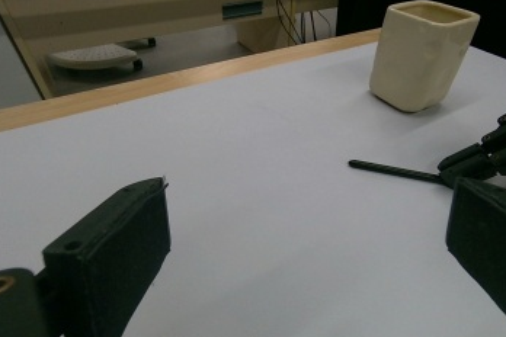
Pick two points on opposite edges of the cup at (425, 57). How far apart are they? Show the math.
Physical span: about 9.7 cm
Edges: (378, 43), (459, 68)
Span in pixels = sqrt((459 - 378)^2 + (68 - 43)^2) = 85 px
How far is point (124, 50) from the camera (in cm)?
171.1
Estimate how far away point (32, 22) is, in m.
1.089
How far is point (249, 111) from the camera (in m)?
0.382
